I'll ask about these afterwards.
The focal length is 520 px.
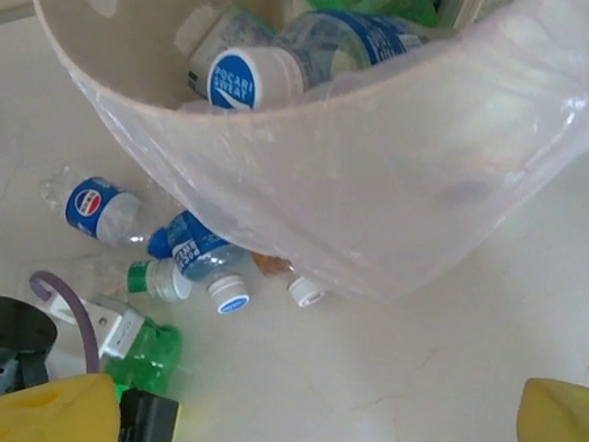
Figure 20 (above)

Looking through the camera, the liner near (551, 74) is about 5.7in away.
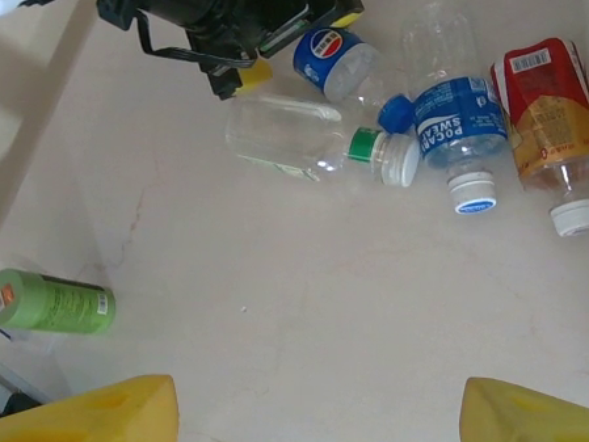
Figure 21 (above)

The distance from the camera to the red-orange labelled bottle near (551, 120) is 13.0in.
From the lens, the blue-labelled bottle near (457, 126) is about 13.9in away.
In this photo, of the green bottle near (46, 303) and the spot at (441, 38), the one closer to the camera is the spot at (441, 38).
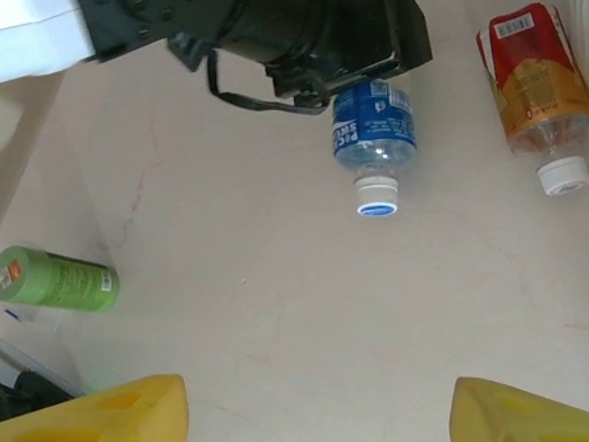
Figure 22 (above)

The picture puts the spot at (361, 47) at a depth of 12.9in.
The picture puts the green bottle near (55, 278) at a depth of 18.4in.
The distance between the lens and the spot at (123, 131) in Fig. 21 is 23.0in.
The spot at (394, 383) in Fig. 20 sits 16.2in from the camera.
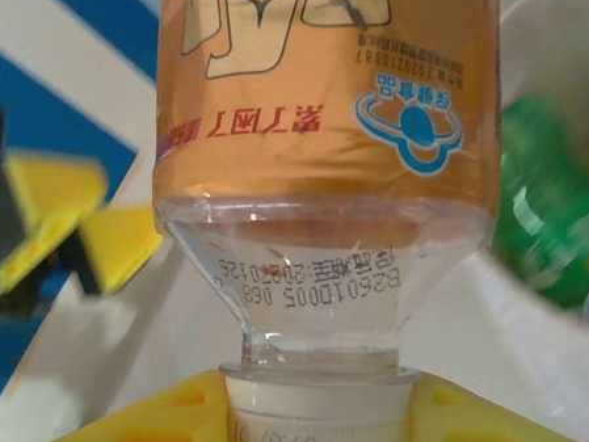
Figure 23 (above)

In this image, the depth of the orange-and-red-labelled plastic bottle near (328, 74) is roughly 2.9in.
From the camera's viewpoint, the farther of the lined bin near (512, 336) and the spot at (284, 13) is the lined bin near (512, 336).
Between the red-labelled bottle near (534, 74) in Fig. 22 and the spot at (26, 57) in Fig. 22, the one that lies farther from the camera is the red-labelled bottle near (534, 74) in Fig. 22.
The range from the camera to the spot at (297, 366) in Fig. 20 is 17.5in.
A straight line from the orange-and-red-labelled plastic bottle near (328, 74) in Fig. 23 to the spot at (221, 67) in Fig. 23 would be 0.7in long.
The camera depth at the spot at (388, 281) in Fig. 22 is 16.2in.
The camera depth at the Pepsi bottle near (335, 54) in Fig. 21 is 16.5in.
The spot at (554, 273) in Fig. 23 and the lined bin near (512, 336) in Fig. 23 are 1.7in apart.
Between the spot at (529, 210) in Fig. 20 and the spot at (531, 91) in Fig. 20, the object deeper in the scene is the spot at (529, 210) in Fig. 20.
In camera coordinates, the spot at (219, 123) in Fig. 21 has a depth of 20.7in.
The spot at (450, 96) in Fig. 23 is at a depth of 3.2in.
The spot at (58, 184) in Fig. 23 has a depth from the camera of 8.9in.
